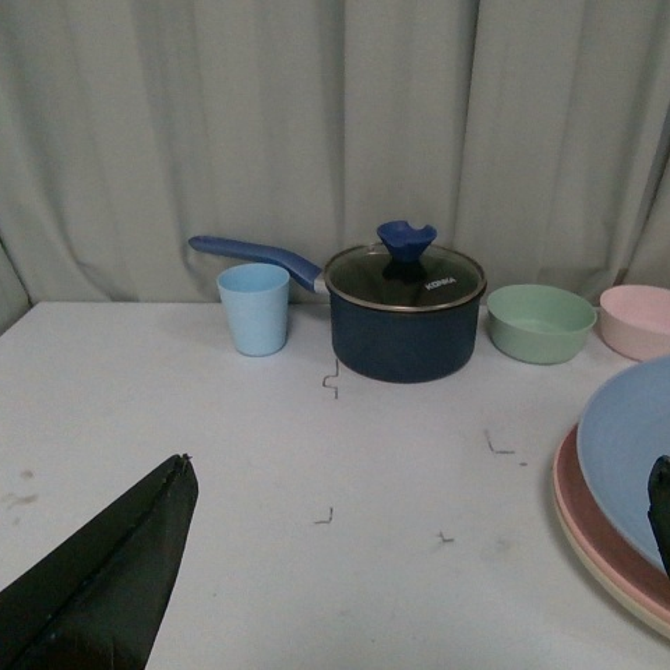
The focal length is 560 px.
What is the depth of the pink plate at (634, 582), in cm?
35.3
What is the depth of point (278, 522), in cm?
41.5
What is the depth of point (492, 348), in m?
0.63
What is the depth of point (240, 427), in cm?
51.2
